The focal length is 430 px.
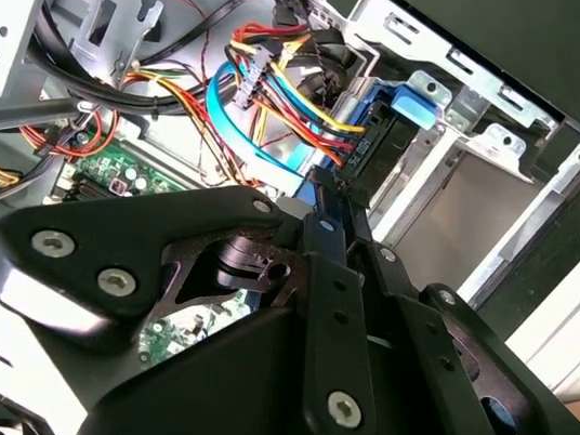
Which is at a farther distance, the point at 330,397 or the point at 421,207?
the point at 421,207

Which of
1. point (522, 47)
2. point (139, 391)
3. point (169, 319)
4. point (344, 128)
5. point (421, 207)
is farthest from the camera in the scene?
point (169, 319)

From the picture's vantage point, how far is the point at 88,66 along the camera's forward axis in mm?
266

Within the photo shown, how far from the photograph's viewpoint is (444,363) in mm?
84

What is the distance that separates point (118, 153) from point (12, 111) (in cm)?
9.1

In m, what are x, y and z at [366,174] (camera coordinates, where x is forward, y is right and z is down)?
(0.178, 0.032, -0.018)

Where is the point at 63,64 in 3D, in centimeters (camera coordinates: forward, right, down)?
(22.4, -11.6, -7.8)

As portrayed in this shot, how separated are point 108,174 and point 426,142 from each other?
247 millimetres

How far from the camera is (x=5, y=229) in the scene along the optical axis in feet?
0.228

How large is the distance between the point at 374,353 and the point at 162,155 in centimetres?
28.3

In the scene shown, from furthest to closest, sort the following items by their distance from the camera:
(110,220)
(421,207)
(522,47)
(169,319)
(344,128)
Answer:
1. (169,319)
2. (421,207)
3. (344,128)
4. (522,47)
5. (110,220)

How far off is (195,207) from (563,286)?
1.190 ft

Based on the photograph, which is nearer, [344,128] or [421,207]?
[344,128]

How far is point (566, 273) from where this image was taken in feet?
0.527

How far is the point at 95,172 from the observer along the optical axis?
0.332 m

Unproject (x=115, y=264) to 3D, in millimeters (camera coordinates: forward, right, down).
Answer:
(73, -30, 8)

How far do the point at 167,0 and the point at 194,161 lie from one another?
11.4cm

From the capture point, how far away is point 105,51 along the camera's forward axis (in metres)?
0.262

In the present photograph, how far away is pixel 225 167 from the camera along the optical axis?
27.1 centimetres

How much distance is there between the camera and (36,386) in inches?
2.75

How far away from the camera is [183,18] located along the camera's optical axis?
0.308m

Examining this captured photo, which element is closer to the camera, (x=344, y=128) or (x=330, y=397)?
(x=330, y=397)

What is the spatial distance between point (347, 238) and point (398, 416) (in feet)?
0.220
